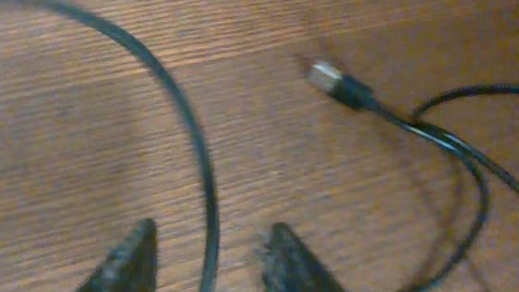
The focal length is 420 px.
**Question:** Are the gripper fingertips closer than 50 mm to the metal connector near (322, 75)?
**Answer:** Nope

